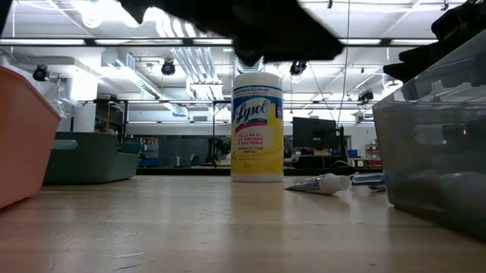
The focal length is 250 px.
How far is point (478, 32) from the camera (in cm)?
34.4
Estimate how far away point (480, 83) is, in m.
0.37
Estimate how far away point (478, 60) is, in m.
0.31
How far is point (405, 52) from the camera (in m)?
0.34
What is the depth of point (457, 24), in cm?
36.1
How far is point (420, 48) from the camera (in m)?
0.34
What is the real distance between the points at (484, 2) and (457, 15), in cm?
2.9
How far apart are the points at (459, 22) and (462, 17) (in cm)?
0.7
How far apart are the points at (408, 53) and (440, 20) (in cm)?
11.2
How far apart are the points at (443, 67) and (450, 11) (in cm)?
10.5
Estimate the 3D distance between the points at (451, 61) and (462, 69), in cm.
1.6
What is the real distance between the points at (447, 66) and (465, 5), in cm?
10.9
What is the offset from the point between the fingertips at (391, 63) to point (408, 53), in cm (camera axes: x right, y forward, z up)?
0.8, -2.6, 0.6
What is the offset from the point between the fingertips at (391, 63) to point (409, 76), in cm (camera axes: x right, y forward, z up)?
4.1, 2.1, -1.5
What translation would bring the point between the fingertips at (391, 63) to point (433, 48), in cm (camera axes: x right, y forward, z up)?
3.8, -3.3, 1.1
